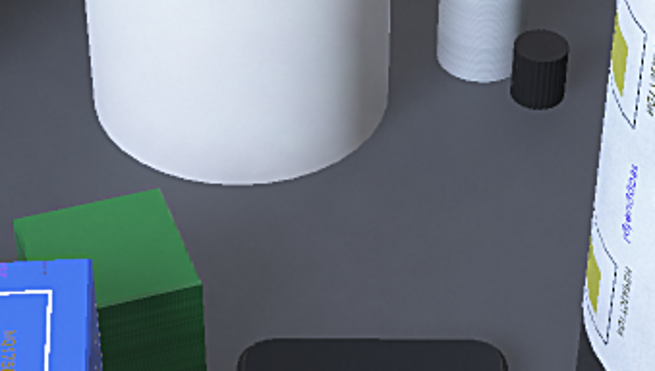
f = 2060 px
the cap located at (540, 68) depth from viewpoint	608 millimetres.
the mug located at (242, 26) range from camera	555 millimetres.
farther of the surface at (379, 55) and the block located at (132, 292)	The surface at (379, 55).
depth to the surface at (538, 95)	615 millimetres.
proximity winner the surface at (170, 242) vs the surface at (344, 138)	The surface at (170, 242).
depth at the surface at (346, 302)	554 millimetres.
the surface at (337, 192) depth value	589 millimetres.
